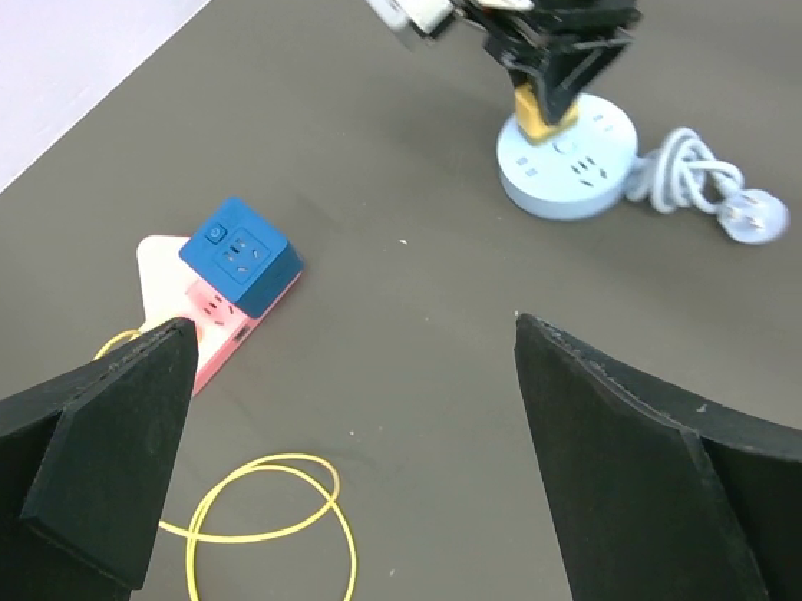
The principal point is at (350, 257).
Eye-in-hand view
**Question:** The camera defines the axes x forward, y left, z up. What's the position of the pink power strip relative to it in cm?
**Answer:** (44.6, 13.9, -2.7)

